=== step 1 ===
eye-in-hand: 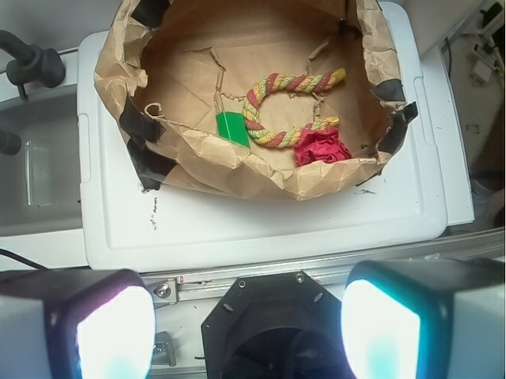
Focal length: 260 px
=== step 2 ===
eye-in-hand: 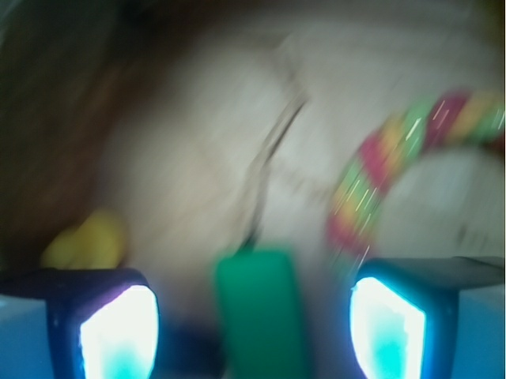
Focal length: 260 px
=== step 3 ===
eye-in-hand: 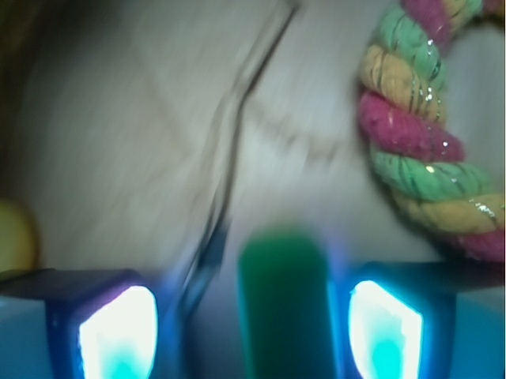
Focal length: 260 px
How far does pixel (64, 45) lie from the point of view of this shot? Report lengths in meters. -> 0.090 meters
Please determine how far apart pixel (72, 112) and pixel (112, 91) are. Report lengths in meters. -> 0.017 meters
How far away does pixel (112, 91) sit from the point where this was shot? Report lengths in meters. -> 0.087 meters
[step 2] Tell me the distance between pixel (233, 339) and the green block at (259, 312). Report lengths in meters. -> 0.013 meters
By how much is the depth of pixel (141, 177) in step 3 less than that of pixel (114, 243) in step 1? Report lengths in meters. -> 0.198 meters
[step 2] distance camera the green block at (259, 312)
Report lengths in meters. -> 0.088 meters
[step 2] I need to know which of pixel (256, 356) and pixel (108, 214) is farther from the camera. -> pixel (108, 214)
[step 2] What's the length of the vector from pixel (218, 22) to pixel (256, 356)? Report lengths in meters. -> 0.149 meters
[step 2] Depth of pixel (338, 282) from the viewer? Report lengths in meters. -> 0.102 meters
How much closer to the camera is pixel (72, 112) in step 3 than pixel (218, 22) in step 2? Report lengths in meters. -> 0.039 meters
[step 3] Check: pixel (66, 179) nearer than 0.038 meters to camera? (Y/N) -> N
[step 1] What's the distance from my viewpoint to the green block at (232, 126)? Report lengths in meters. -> 0.267 meters
